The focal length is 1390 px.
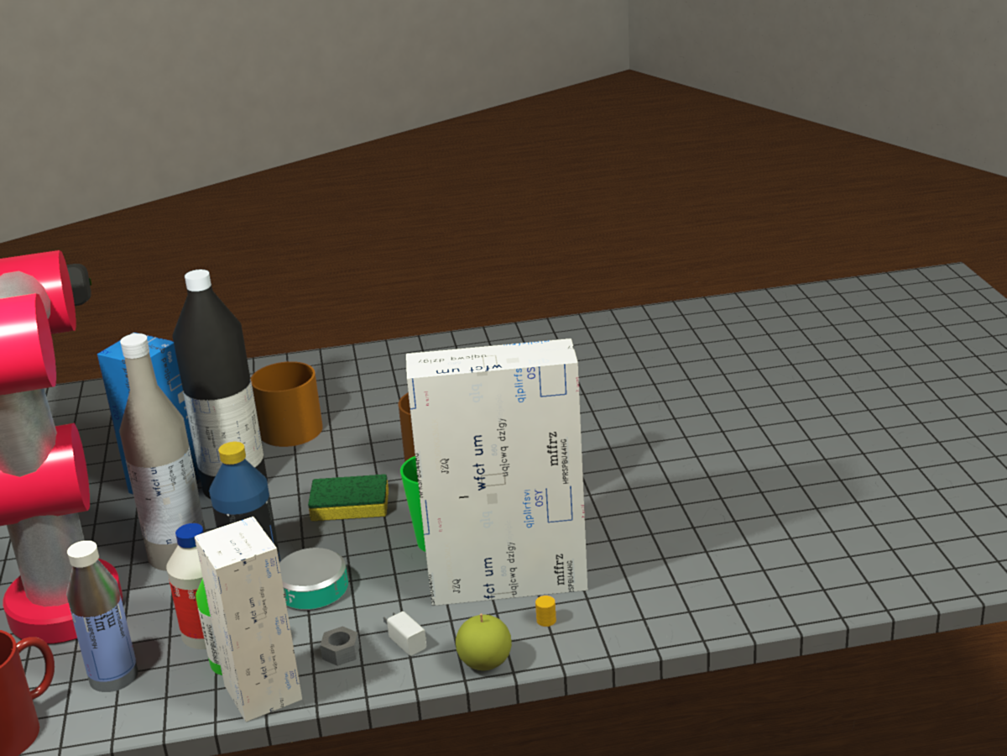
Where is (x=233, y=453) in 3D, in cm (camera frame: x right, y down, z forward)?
(-31.4, 8.7, 161.6)

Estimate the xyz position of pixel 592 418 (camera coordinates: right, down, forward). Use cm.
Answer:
(12.6, 5.8, 198.2)

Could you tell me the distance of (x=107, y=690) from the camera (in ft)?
4.986

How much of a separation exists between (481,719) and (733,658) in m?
0.980

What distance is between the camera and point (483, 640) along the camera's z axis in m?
1.482

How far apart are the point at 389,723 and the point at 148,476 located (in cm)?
42.6

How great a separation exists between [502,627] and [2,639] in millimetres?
526

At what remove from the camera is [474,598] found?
161.9 cm

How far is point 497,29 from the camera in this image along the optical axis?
215.00 inches

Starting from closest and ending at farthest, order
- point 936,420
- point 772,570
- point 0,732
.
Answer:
point 0,732 < point 772,570 < point 936,420

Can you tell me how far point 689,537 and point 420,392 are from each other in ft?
1.404

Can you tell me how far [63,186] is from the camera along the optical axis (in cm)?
465.2

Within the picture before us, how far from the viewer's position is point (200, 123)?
4865 millimetres

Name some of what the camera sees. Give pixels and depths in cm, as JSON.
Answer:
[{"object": "sponge", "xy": [348, 497], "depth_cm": 179.0}]

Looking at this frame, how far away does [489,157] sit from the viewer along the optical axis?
5.037 m

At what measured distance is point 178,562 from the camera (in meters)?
1.537

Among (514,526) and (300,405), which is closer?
(514,526)

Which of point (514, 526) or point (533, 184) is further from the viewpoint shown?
point (533, 184)
